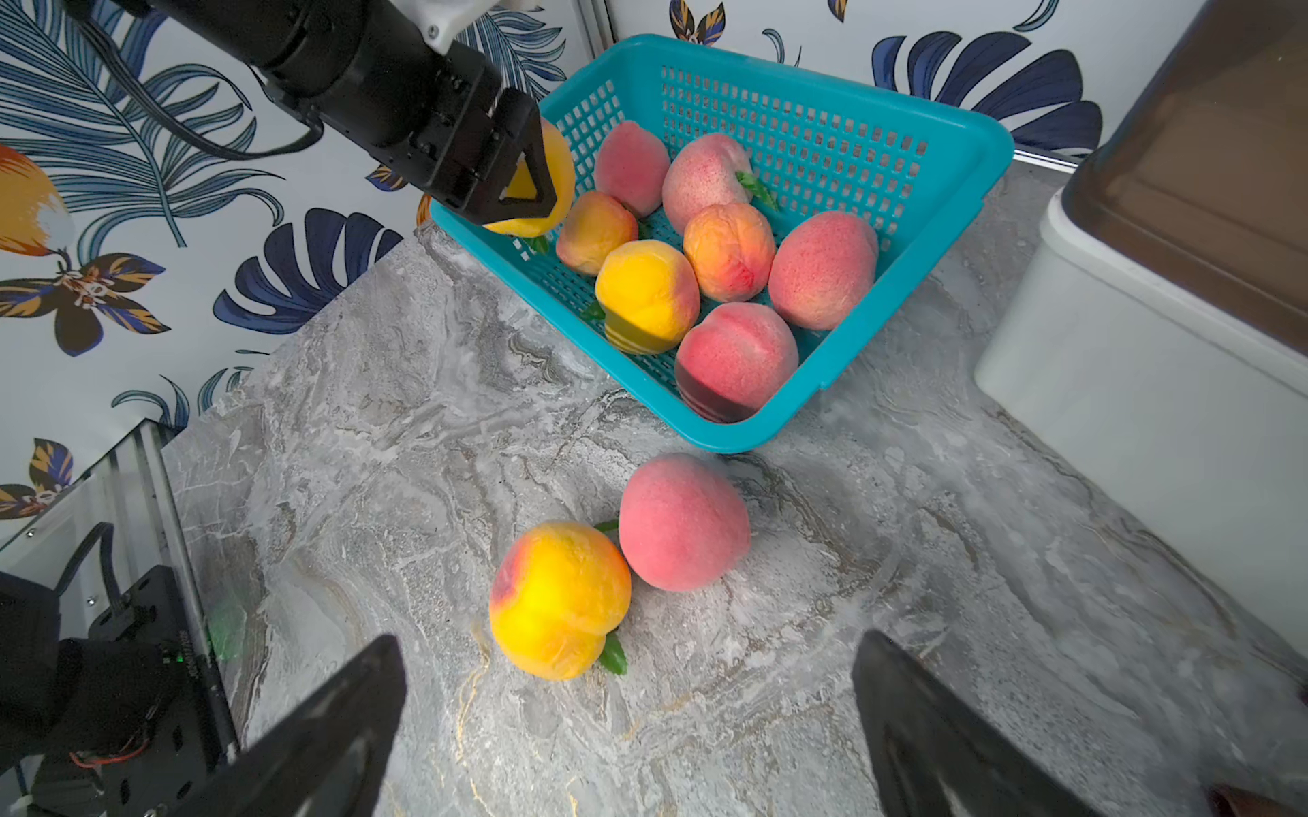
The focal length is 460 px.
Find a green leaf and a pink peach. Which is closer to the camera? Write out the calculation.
Green leaf: at (746, 180), depth: about 38.4 cm
Pink peach: at (683, 517), depth: about 24.5 cm
Depths: 24.5 < 38.4
Closer: pink peach
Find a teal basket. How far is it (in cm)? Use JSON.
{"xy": [879, 154], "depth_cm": 32.4}
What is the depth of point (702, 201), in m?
0.37
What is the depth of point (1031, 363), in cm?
24.8
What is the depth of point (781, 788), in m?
0.24
